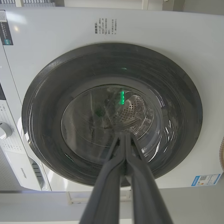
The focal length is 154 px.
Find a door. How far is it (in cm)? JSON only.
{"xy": [46, 102], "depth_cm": 34.0}
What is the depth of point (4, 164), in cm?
146.8
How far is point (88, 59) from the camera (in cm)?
28.8
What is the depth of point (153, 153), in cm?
46.8
